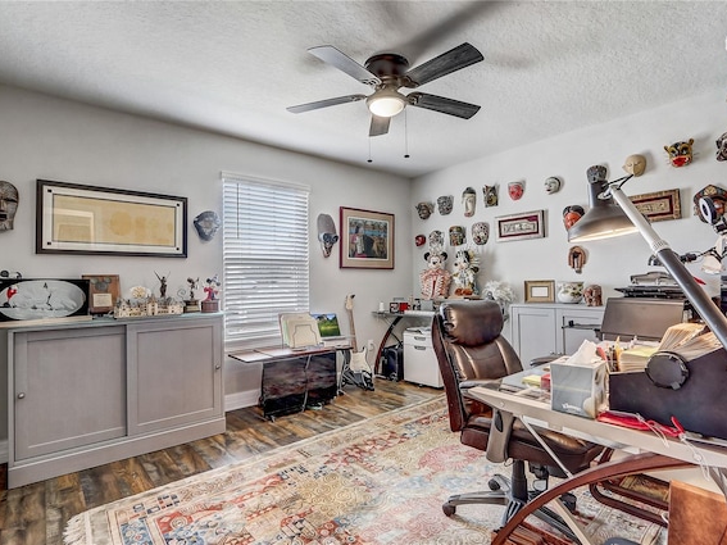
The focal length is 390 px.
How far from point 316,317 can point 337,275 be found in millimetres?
624

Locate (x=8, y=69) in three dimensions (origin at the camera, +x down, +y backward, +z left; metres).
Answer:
(-1.34, -2.56, 2.34)

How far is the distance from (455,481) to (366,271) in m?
2.97

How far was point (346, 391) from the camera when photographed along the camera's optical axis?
4.31 metres

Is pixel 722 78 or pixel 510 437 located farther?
pixel 722 78

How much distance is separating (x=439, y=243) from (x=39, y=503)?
437 cm

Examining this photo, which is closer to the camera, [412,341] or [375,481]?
[375,481]

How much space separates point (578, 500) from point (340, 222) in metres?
3.53

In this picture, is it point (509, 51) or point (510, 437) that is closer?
point (510, 437)

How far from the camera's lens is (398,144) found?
13.5 feet

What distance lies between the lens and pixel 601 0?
2.01 metres

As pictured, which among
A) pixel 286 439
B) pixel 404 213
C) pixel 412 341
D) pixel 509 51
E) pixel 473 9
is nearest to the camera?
pixel 473 9

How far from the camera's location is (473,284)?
4.56 metres

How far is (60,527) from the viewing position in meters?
1.98

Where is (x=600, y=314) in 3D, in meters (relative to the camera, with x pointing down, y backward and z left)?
(0.37, -3.35, -2.06)

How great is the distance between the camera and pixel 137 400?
111 inches

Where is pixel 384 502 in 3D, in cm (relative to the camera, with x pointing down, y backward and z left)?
(128, -215, -11)

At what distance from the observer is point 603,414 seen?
47.4 inches

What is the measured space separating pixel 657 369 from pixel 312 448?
236 centimetres

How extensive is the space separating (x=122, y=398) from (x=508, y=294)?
12.1ft

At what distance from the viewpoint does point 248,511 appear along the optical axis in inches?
82.5

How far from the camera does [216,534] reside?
75.2 inches

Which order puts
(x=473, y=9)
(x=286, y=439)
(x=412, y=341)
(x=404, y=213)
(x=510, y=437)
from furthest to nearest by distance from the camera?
(x=404, y=213)
(x=412, y=341)
(x=286, y=439)
(x=473, y=9)
(x=510, y=437)
